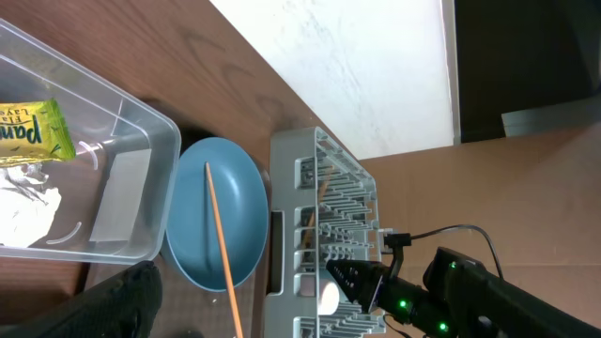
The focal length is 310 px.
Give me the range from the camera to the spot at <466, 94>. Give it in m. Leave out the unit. 0.807
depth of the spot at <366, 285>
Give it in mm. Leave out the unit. 466
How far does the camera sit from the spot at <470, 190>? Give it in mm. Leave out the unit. 1001
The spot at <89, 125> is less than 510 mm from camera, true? Yes
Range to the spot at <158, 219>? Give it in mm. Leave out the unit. 266
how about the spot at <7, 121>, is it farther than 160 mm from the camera Yes
